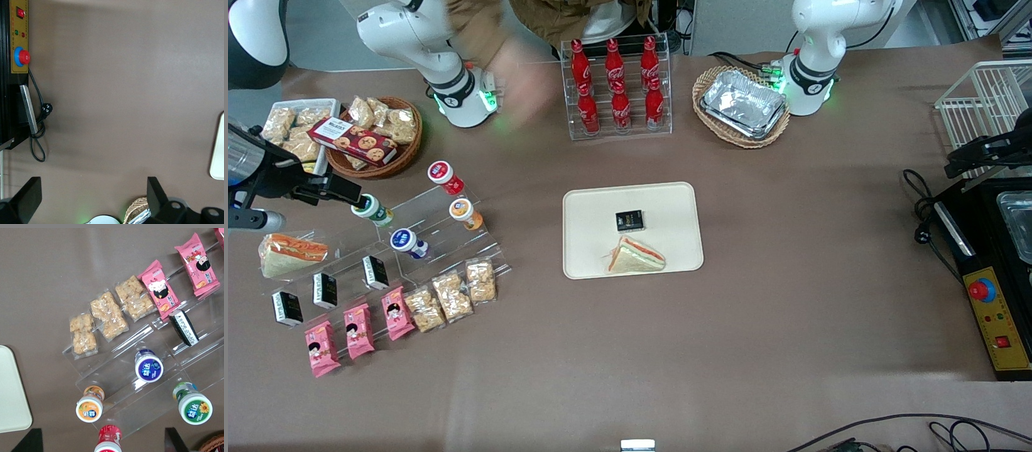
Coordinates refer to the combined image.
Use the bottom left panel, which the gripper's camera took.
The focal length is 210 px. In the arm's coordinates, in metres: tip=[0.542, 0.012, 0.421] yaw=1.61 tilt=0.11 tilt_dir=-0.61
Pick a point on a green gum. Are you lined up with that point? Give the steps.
Green gum: at (195, 407)
Going straight down, the gripper lands at: (126, 343)
Error right in the picture ≈ 0.127 m
Error up in the picture ≈ -0.079 m
Picture right, in the arm's axes = (cos(yaw), sin(yaw)) = (cos(1.61), sin(1.61)) = (-0.039, 0.999)
Picture up, in the arm's axes = (-sin(yaw), cos(yaw)) = (-0.999, -0.039)
Move = error right × picture right + error up × picture up = 0.127 × (-0.039, 0.999) + (-0.079) × (-0.999, -0.039) = (0.074, 0.130) m
New position = tip + move = (0.542, 0.012) + (0.074, 0.130) = (0.616, 0.142) m
Length of the move = √(0.074² + 0.130²) = 0.150 m
Lined up (within 0.02 m)? 0.150 ≥ 0.02, so no
